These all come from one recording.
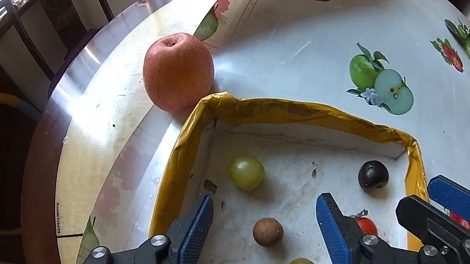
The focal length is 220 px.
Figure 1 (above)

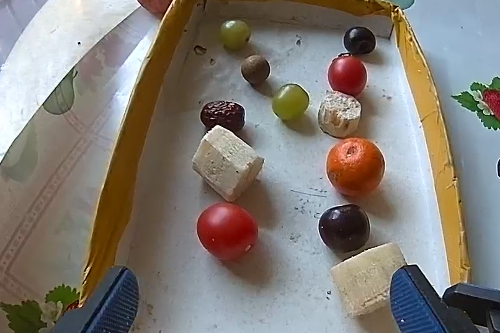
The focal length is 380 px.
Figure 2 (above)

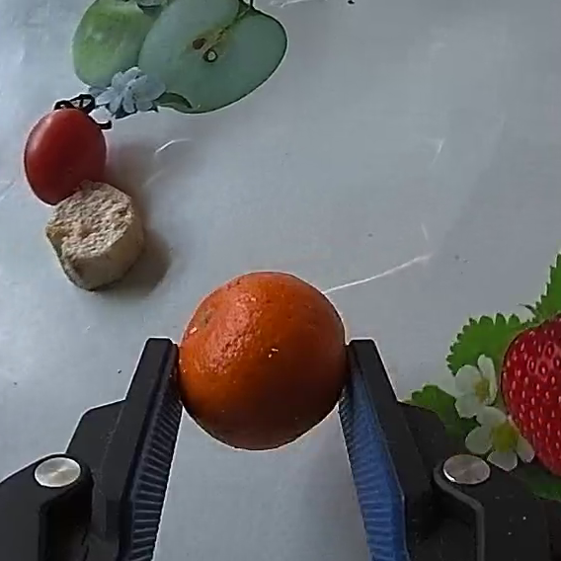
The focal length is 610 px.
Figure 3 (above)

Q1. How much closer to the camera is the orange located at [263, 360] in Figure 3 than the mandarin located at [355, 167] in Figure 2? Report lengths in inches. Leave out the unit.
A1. 4.4

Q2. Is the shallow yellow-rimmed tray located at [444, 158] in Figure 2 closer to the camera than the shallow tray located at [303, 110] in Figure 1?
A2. no

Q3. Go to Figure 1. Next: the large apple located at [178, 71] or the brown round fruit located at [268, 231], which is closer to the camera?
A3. brown round fruit

